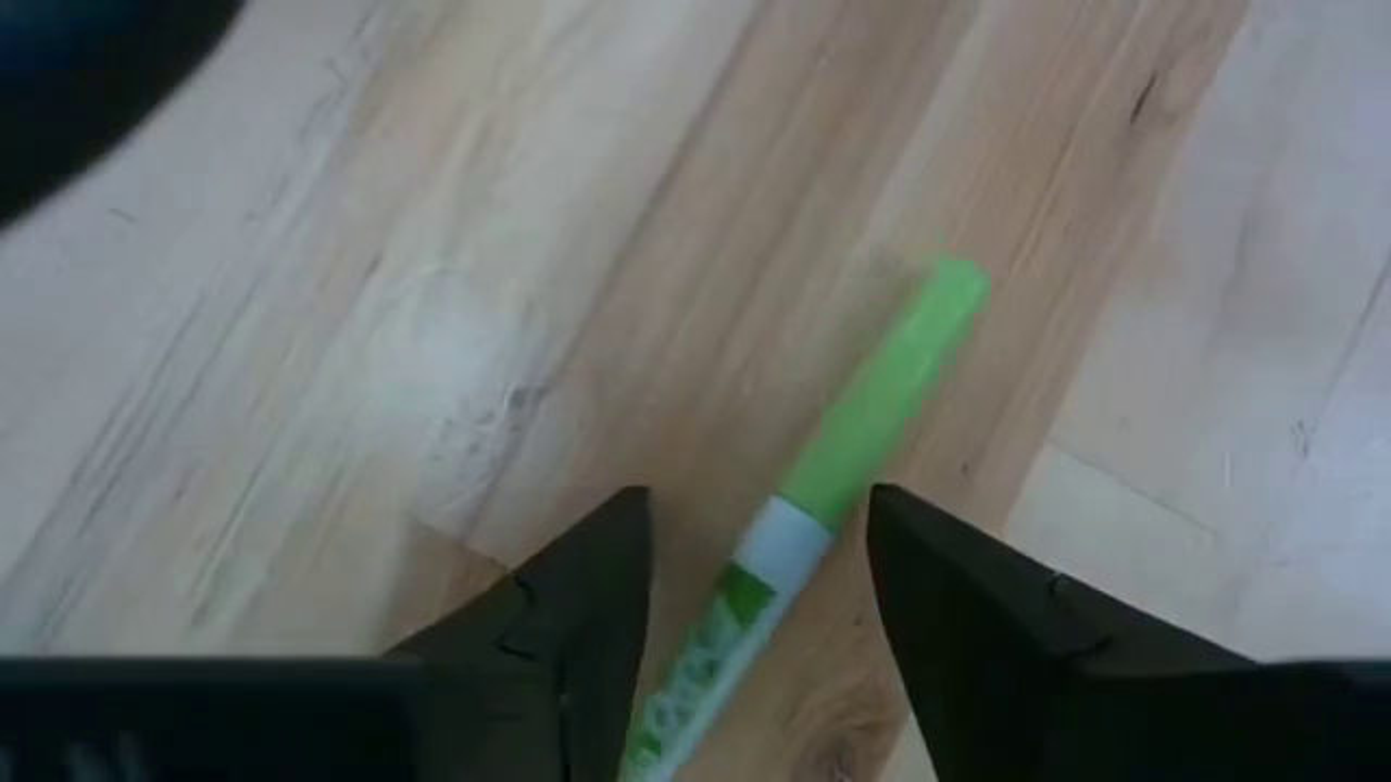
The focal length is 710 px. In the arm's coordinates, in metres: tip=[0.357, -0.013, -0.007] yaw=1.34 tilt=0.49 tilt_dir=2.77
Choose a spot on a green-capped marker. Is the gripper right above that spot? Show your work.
Green-capped marker: at (857, 444)
Going straight down, the gripper lands at: (765, 521)
Error right in the picture: about 0.015 m
Error up in the picture: about 0.012 m
Picture right, in the arm's axes = (cos(yaw), sin(yaw)) = (cos(1.34), sin(1.34)) = (0.229, 0.973)
Picture up, in the arm's axes = (-sin(yaw), cos(yaw)) = (-0.973, 0.229)
Move = error right * picture right + error up * picture up = 0.015 * (0.229, 0.973) + 0.012 * (-0.973, 0.229) = (-0.008, 0.017) m
Goal = tip + move = (0.357, -0.013) + (-0.008, 0.017) = (0.349, 0.004) m
Length of the move = sqrt((-0.008)^2 + 0.017^2) = 0.019 m
Lined up (within 0.02 m)? 0.019 < 0.02, so yes
